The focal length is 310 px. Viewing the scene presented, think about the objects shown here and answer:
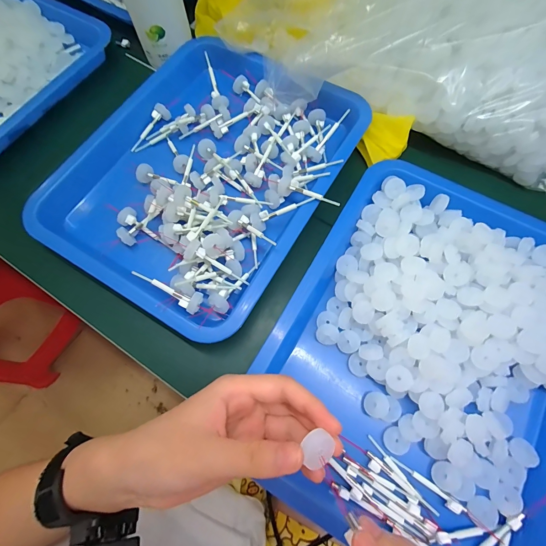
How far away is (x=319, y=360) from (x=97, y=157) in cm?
33.4

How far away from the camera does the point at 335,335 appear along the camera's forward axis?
11.21 inches

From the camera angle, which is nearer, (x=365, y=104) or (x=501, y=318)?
(x=501, y=318)

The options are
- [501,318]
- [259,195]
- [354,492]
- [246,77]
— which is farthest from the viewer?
[246,77]

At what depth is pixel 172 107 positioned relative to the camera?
1.309ft

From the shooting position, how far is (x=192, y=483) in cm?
17.0

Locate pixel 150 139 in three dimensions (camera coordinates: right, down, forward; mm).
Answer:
(-152, -166, 380)

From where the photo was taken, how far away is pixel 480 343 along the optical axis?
0.867 ft

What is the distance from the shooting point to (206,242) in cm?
29.5

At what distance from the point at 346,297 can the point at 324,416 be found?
0.139 m

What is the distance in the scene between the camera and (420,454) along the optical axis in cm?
26.3

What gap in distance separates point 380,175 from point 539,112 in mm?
157

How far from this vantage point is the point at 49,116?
0.410 meters

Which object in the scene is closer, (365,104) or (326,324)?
(326,324)

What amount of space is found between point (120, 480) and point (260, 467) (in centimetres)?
8.8

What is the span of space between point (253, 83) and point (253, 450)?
40.7 centimetres

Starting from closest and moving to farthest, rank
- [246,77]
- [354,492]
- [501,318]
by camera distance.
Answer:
[354,492]
[501,318]
[246,77]

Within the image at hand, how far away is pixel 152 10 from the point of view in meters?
0.358

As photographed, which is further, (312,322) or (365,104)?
(365,104)

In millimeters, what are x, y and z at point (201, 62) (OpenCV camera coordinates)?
(-96, -282, 410)

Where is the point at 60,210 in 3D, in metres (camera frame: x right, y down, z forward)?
(-0.234, -0.069, 0.338)

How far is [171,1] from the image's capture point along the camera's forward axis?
0.366 meters

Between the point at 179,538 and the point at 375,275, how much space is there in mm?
361
